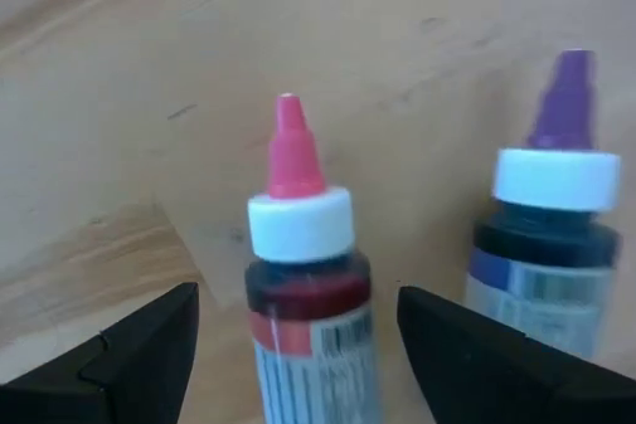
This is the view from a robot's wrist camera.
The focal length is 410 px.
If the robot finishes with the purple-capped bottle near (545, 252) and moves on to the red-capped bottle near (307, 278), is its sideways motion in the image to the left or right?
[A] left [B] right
[A] left

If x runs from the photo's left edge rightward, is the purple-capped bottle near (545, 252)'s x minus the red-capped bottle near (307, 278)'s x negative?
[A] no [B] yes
[A] no

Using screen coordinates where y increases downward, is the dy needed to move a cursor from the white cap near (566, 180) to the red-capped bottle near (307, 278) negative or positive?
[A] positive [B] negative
[A] positive

